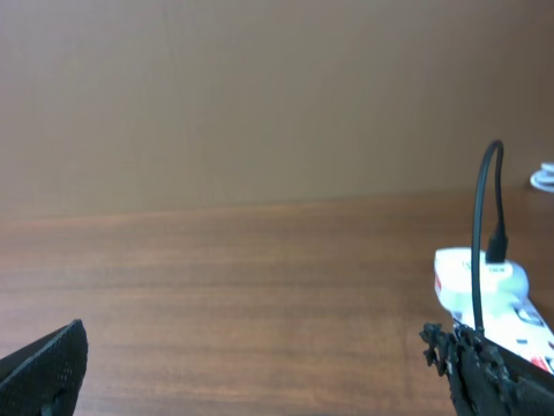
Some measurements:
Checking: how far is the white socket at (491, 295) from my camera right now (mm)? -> Its depth is about 315 mm.
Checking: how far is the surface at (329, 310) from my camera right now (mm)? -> Its depth is about 384 mm.
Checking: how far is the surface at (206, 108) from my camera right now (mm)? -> Its depth is about 592 mm.
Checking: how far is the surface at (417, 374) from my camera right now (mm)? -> Its depth is about 302 mm.
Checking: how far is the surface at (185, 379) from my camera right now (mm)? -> Its depth is about 325 mm.
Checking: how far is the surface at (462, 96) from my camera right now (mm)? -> Its depth is about 543 mm.
